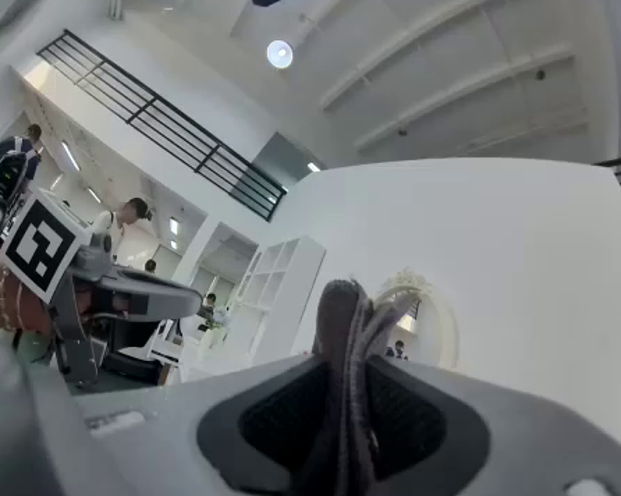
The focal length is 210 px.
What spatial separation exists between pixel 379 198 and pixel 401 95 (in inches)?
143.74

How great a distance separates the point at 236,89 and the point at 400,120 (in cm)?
371.6

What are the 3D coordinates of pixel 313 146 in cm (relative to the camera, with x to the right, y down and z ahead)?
(3.4, -254.3, 500.8)

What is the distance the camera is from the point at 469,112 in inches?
121.06

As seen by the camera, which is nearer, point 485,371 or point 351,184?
point 485,371

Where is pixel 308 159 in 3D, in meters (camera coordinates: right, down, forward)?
(-0.095, -2.243, 5.121)

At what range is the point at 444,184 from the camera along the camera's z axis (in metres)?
1.118

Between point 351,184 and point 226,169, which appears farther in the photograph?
point 226,169

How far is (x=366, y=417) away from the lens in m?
0.081

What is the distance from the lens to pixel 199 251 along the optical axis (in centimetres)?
308.1

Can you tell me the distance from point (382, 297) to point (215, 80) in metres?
5.294

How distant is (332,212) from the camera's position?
6.950ft

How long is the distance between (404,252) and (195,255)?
2971mm

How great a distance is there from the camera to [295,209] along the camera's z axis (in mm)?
3090

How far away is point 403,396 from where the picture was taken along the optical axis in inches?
2.57

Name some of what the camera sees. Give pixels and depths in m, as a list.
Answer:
- cloth (346, 310): 0.109 m

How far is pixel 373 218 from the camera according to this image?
4.961 feet

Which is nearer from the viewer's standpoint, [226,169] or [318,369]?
[318,369]
